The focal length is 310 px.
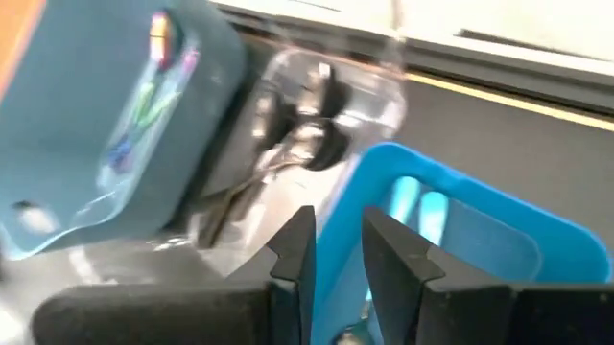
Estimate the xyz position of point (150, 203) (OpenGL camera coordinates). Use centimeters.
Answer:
(-14.7, -2.8, -29.0)

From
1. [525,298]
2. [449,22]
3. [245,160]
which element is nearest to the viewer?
[525,298]

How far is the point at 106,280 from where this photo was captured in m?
0.378

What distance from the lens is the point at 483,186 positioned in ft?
0.560

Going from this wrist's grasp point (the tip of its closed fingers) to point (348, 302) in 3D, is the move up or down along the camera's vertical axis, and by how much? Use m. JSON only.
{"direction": "down", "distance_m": 0.080}

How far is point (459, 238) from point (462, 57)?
131 millimetres

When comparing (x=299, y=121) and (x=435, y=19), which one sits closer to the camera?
(x=435, y=19)

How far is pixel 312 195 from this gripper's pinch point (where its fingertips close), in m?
0.162

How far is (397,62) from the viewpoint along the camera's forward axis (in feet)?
0.832

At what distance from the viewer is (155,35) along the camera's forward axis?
379mm

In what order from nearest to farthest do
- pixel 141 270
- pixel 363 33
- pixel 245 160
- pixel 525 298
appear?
pixel 525 298 < pixel 363 33 < pixel 245 160 < pixel 141 270

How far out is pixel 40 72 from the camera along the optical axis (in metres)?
0.331

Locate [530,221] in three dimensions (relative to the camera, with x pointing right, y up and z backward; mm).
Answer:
(134, -29, -186)

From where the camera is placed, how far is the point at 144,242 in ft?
1.177

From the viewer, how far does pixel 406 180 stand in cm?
23.2

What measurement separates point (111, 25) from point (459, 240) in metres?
0.424

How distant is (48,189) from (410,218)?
0.367m

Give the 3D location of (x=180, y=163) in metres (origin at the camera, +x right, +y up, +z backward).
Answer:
(-0.123, 0.010, -0.302)

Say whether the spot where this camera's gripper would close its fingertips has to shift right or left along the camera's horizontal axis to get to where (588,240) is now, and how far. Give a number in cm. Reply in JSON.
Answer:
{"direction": "right", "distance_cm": 11.8}

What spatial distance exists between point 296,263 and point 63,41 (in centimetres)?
41.0

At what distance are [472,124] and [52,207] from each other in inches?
15.45

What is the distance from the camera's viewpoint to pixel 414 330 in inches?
2.50

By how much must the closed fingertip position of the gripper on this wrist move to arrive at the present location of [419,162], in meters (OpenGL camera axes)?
(0.061, 0.026, -0.088)

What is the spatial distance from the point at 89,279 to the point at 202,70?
31.7 cm

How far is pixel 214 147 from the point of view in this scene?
330 mm

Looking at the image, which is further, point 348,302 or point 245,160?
point 245,160
